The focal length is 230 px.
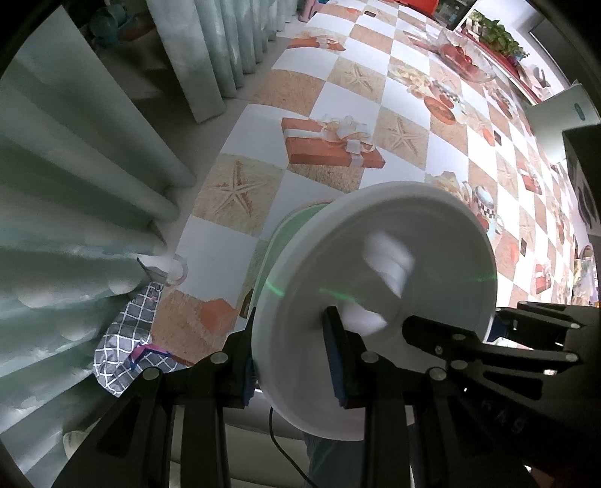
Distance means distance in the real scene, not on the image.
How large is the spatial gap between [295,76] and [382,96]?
0.09 metres

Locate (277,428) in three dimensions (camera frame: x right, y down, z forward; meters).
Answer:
(-0.072, 0.647, 0.673)

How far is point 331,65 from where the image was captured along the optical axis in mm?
182

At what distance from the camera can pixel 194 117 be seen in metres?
0.72

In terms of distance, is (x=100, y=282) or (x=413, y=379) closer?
(x=413, y=379)

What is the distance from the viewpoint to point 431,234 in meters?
0.10

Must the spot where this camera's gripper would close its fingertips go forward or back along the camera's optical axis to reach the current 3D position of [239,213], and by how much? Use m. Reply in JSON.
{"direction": "forward", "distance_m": 0.036}

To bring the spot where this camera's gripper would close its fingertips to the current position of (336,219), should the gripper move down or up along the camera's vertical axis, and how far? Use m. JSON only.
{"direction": "up", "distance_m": 0.046}

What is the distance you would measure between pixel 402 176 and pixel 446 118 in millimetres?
127

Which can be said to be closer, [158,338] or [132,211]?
[158,338]

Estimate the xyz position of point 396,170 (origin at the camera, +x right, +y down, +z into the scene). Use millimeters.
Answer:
(89, -76, 183)

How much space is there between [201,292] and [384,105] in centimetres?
24.4

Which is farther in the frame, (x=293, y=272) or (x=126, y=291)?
(x=126, y=291)

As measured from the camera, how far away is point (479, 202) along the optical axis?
0.19 meters

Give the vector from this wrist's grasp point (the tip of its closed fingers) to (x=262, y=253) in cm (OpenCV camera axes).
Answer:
(-2.5, -3.6, 3.7)

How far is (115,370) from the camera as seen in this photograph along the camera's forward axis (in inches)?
14.77

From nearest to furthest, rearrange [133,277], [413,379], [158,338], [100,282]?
[413,379] → [158,338] → [100,282] → [133,277]

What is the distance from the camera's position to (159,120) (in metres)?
0.70

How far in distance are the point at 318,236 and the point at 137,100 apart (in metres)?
1.21

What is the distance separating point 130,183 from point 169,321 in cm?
46.0

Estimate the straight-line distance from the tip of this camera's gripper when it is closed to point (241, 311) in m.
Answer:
0.05

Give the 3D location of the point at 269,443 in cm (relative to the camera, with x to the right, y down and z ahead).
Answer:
(-9.9, 66.8, 60.6)

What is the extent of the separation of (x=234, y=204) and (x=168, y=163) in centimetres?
54.2

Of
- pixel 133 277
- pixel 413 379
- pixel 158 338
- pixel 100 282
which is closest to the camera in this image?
pixel 413 379

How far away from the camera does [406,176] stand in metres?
0.18

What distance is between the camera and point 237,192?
6.58 inches

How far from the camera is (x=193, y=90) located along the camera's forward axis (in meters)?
0.53
